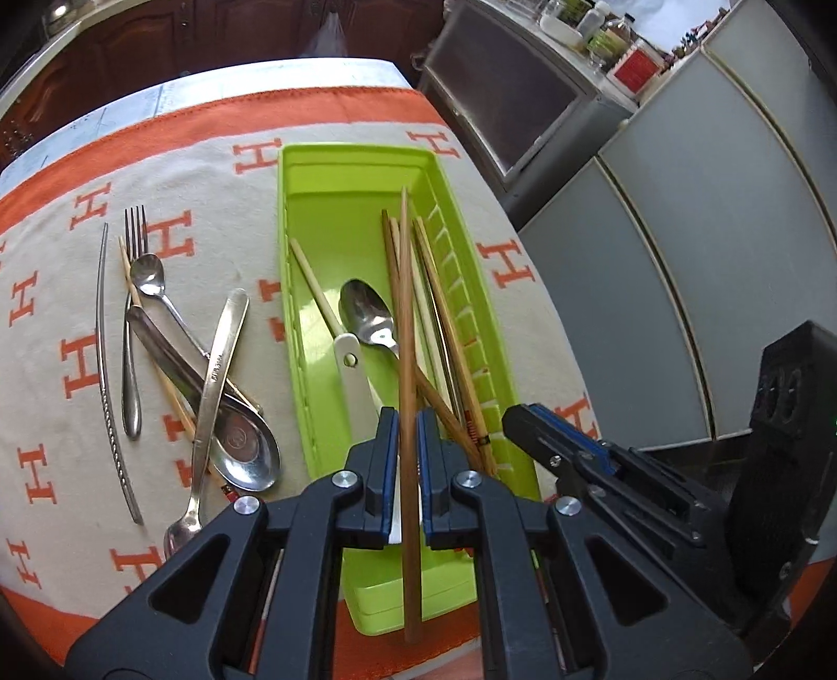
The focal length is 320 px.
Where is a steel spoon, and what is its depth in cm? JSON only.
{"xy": [366, 314], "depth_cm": 19.6}
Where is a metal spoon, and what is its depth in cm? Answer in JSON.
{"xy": [220, 356], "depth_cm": 16.6}
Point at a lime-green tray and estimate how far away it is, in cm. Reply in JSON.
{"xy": [361, 152], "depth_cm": 20.9}
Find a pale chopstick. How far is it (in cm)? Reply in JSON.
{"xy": [314, 283], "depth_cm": 19.9}
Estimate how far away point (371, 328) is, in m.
0.196
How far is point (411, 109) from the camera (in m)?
0.312
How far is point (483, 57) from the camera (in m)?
0.591
